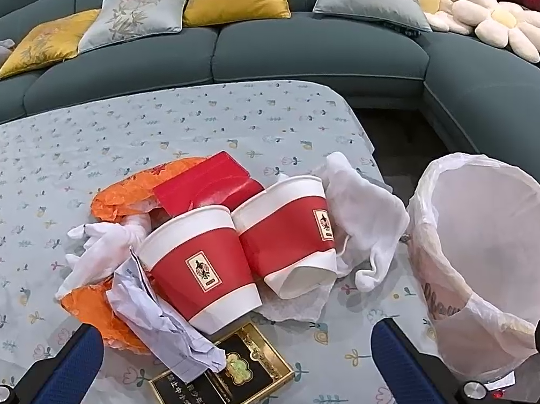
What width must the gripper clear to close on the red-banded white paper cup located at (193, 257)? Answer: 6.9cm
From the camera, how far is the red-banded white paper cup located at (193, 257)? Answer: 23.6cm
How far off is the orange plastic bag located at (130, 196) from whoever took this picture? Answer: 32.3cm
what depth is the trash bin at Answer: 36.6cm
